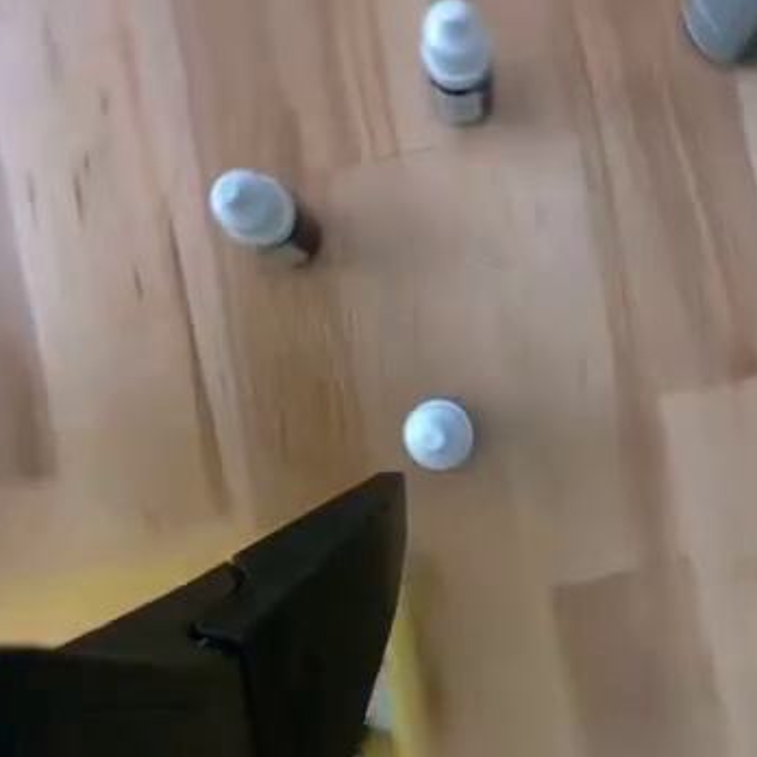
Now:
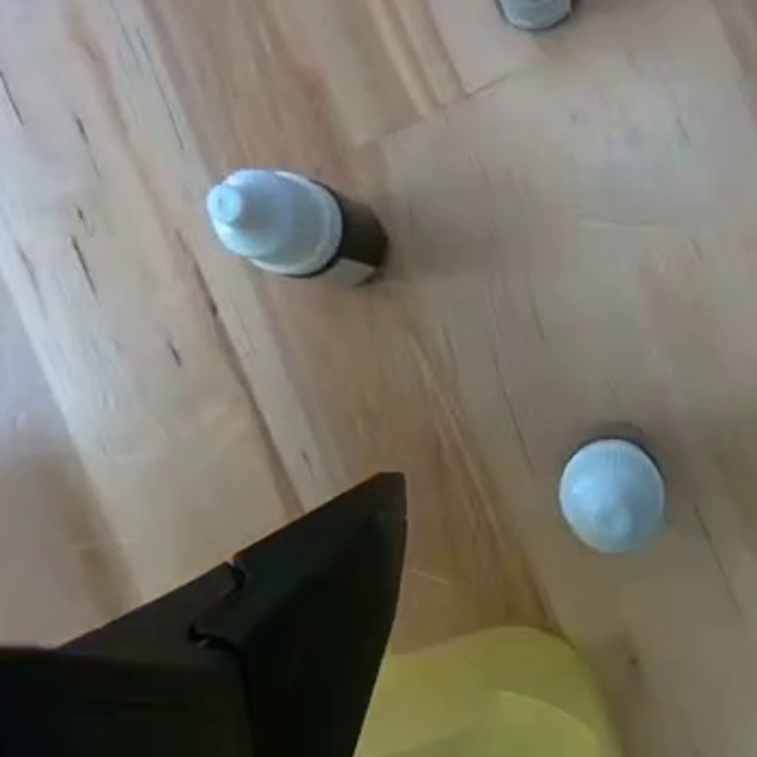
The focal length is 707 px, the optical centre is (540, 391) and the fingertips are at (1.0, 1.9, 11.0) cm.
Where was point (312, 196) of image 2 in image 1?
[281, 198]
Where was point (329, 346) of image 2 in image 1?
[261, 303]
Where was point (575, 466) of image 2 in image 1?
[419, 413]
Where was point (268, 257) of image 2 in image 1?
[242, 231]
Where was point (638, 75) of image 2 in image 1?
[518, 172]
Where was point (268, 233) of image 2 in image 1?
[248, 215]
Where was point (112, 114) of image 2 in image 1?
[131, 100]
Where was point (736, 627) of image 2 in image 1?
[511, 546]
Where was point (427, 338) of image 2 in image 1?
[335, 313]
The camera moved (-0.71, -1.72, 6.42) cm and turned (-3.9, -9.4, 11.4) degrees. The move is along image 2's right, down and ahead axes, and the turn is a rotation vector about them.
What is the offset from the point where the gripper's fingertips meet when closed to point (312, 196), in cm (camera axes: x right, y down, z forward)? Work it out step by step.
Same point in image 1: (281, 198)
Lens distortion: small
With the camera's turn undone = (281, 198) rotated by (3.9, 9.4, -11.4) degrees = (366, 199)
Shift in x = 366 - 312 = 54 px
Pixels from centre = 366 - 540 = -174 px
Depth = (focal length · move right - pixels from centre · move ahead) / shift = (707 · (-0.71) - (-174) · 6.42) / 54 = (-501.97 - (-1117.08)) / 54 = 615.11 / 54 = 11.4 cm
Right of the camera = (x - centre x) · depth / focal length = (312 - 540) · 11.4 / 707 = -3.7 cm
Down from the camera = (y - centre y) · depth / focal length = (196 - 391) · 11.4 / 707 = -3.1 cm
From the fingertips = (right, down, depth) - fingertips = (-3.7, -3.1, 11.4) - (1.0, 1.9, 11.0) = (-4.7, -5.0, 0.4) cm
Between the fingers? no
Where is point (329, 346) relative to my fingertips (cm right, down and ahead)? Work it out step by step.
Same point in image 1: (261, 303)
Lens distortion: small
With the camera's turn undone = (261, 303) rotated by (3.9, 9.4, -11.4) degrees = (370, 303)
Shift in y = 303 - 346 = -43 px
Pixels from centre = 303 - 391 = -88 px
Depth = (focal length · move down - pixels from centre · move ahead) / shift = (707 · (-1.72) - (-88) · 6.42) / (-43) = (-1216.04 - (-564.96)) / (-43) = -651.08 / (-43) = 15.1 cm
Right of the camera = (x - centre x) · depth / focal length = (329 - 540) · 15.1 / 707 = -4.5 cm
Down from the camera = (y - centre y) · depth / focal length = (346 - 391) · 15.1 / 707 = -1.0 cm
From the fingertips = (right, down, depth) - fingertips = (-4.5, -1.0, 15.1) - (1.0, 1.9, 11.0) = (-5.5, -2.9, 4.1) cm
Between the fingers? no
